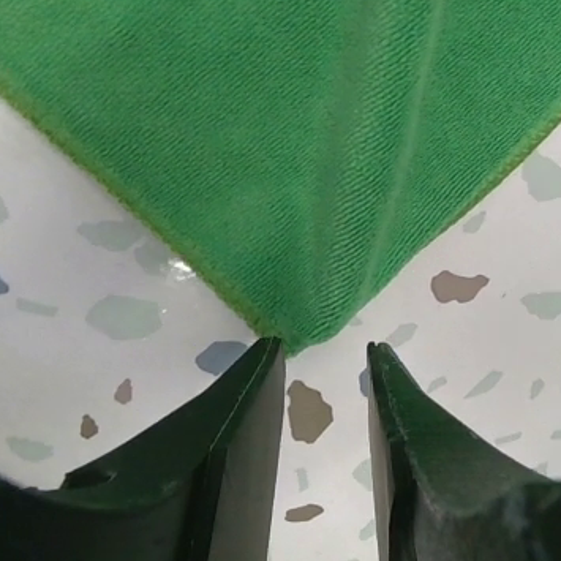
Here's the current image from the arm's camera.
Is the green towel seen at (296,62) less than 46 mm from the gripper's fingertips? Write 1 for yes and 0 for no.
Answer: 0
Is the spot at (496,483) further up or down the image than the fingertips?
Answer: down
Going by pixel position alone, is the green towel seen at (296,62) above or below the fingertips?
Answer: above
